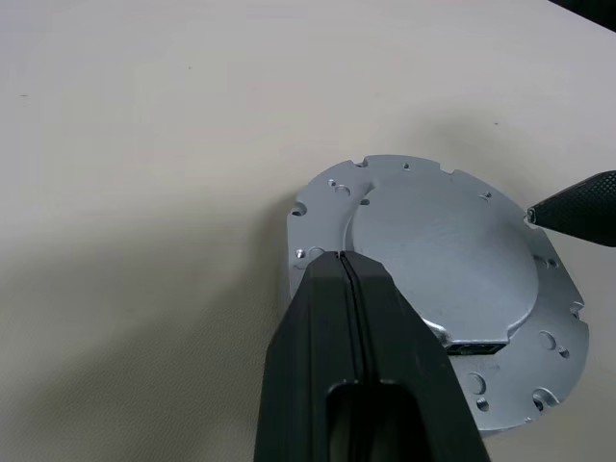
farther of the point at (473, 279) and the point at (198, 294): point at (198, 294)
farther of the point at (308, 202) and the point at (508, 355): point at (308, 202)
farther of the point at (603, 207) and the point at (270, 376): point at (603, 207)
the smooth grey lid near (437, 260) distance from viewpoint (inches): 4.2
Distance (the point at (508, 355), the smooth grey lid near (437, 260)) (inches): 1.2
